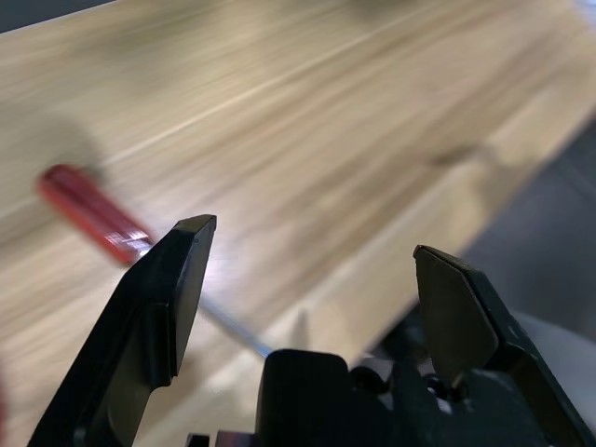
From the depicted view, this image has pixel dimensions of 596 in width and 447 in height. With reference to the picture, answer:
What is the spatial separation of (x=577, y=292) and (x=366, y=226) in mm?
1245

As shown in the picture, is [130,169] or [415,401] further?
[130,169]

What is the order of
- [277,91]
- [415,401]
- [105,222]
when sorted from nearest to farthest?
[415,401] < [105,222] < [277,91]

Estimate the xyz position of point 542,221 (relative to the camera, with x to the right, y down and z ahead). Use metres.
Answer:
(0.814, -0.018, 1.190)

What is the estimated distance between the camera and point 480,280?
0.310ft

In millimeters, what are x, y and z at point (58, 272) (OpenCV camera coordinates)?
(-131, 25, 203)

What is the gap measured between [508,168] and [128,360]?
35.3 centimetres

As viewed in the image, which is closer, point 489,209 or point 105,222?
point 105,222

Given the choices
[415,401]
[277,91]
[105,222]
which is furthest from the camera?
[277,91]

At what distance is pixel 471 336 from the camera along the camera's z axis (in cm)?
8.8

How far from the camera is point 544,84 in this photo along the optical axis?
1.253 feet

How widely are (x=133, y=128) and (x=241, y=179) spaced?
76 mm

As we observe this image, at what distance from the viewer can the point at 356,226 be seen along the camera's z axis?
26.3 cm

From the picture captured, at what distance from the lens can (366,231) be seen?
26.4 centimetres

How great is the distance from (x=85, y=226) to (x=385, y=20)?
0.302 m

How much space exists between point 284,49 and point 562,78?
320mm

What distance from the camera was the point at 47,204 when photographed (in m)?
0.211

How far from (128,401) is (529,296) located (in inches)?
49.87

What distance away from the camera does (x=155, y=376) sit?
8.3cm

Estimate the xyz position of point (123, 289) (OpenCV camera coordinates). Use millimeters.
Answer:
(-37, 13, 79)

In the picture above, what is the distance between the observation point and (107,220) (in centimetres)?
20.7

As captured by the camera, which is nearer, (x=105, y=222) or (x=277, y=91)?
(x=105, y=222)

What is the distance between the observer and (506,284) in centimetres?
107.3
